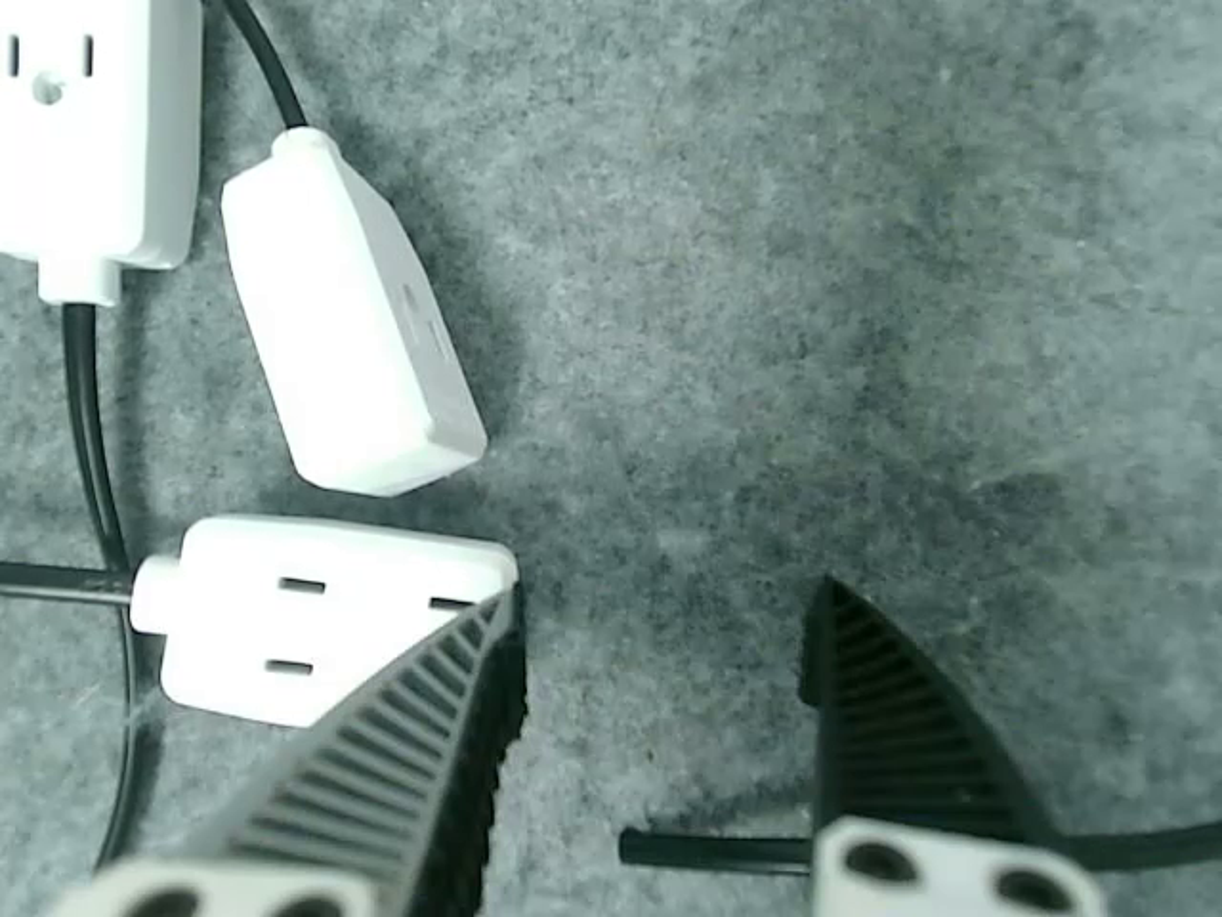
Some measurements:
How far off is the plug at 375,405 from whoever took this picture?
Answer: Roughly 11.9 centimetres.
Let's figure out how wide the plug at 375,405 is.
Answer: Roughly 3.0 centimetres.
